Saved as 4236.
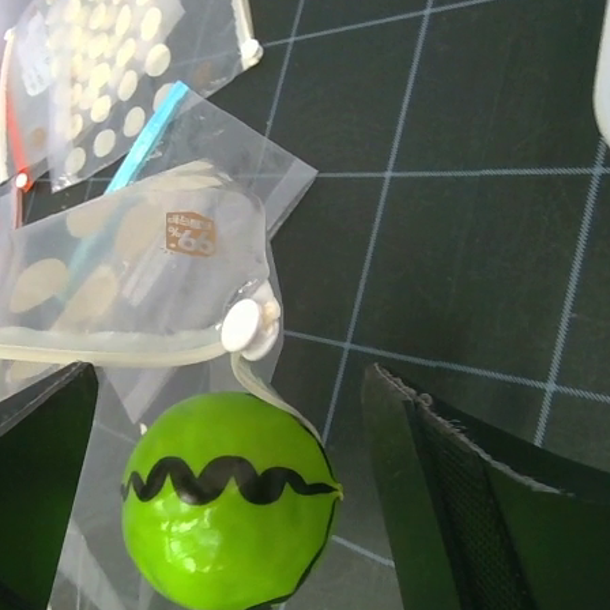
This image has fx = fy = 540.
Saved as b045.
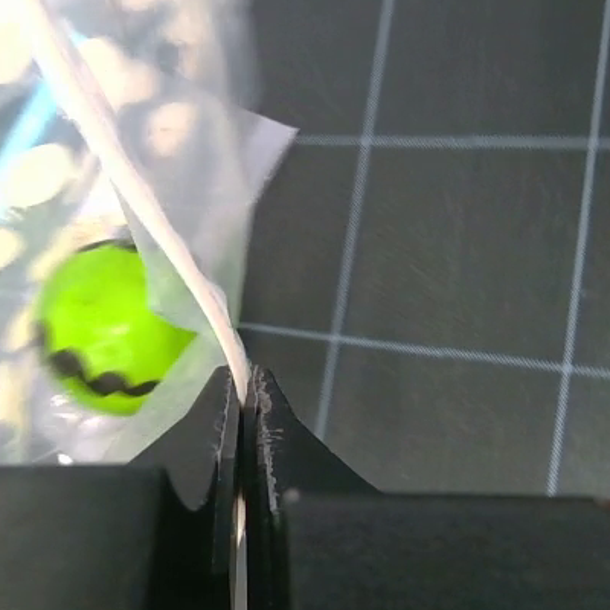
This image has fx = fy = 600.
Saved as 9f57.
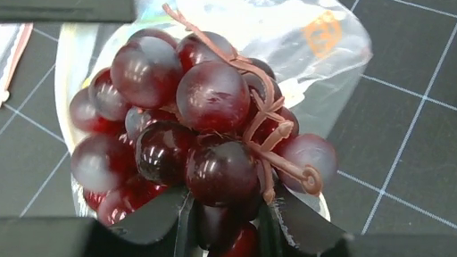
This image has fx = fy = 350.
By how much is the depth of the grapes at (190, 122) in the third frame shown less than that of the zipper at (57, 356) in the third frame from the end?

5.1 centimetres

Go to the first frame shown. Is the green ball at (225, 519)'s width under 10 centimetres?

yes

